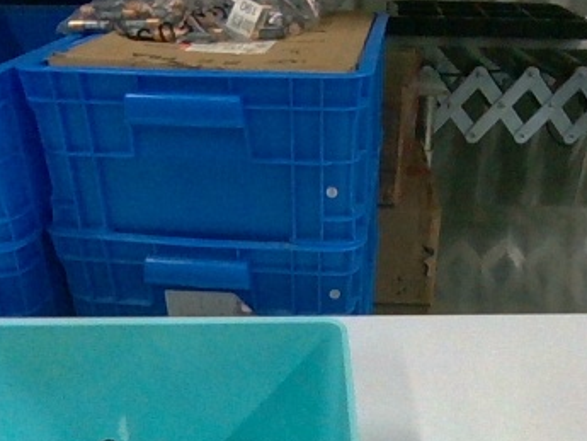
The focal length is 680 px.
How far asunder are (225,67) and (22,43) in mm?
440

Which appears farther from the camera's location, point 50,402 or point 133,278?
point 133,278

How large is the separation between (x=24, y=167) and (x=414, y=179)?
0.69 metres

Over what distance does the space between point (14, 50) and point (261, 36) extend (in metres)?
0.39

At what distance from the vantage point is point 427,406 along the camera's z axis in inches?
19.63

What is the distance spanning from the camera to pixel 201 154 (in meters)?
0.64

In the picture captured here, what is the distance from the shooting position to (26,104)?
66.5 centimetres

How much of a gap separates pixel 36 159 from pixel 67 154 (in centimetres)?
4.5

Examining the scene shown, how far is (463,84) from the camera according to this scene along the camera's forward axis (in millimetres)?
1509

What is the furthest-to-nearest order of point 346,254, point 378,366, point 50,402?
point 346,254 → point 378,366 → point 50,402

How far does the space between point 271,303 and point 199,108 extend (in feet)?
0.67

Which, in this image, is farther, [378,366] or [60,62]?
[60,62]

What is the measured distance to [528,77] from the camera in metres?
1.49

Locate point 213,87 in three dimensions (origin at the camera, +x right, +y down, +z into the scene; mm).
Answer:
(-69, -113, 611)

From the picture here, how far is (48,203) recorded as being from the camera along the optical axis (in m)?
0.70

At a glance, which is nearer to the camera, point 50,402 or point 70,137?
point 50,402

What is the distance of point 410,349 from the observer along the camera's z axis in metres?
0.57

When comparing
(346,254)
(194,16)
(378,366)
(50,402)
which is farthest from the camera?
(194,16)

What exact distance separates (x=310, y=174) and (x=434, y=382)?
22.0 centimetres

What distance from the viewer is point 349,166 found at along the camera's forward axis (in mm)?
627

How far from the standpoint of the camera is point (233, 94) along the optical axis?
60.9 cm

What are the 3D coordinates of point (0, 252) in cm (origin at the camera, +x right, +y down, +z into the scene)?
(-27.8, 3.2, 65.9)

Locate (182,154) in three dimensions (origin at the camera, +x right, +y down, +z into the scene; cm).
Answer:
(-10.1, -5.9, 64.0)
